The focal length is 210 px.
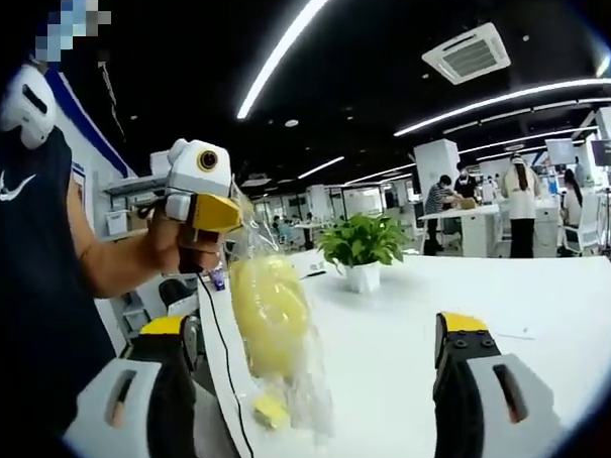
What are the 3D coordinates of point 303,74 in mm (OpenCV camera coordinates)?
(-43, -1876, 2081)

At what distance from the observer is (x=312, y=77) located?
2.154 metres

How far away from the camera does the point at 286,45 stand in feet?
4.685

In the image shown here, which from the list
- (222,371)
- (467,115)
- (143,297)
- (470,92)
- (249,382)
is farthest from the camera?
(467,115)

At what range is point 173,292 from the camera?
1.310 metres

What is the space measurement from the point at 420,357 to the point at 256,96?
285.4 centimetres

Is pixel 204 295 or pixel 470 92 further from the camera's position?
pixel 470 92

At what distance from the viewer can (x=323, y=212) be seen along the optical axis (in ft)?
18.681

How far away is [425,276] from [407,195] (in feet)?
16.751

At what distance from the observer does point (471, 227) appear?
2.349m

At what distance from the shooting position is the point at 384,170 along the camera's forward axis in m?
5.436

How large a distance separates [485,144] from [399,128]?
288.5 cm

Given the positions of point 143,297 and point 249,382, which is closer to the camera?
point 249,382

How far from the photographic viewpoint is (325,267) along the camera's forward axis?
1.351m

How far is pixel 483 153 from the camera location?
4056mm

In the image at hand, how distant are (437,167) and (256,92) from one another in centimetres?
437.8

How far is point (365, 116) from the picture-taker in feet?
10.607

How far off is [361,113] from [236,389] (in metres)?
3.779

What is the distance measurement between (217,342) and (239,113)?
289.0cm

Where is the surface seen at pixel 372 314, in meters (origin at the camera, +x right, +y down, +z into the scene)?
(0.218, 0.284, 0.640)

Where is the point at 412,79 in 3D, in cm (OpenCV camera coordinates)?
(143.9, -204.3, 208.6)

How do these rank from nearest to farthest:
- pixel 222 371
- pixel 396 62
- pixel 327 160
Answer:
pixel 222 371 < pixel 396 62 < pixel 327 160
